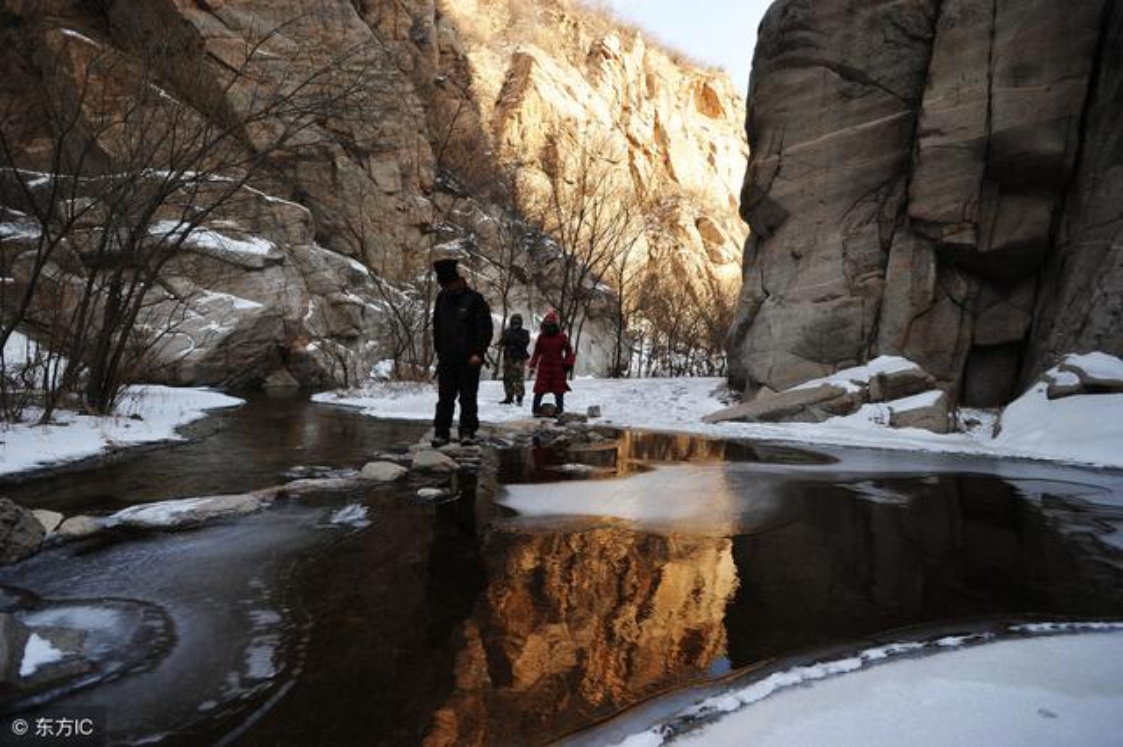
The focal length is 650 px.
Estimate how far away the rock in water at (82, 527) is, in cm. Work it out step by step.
Opposite edges: (55, 531), (105, 523)
True span ≈ 29.2 cm
Apparent span = sqrt((105 - 55)^2 + (531 - 523)^2) = 51 px
Depth = focal length * true span / apparent span = 650 * 29.2 / 51 = 372.2 cm
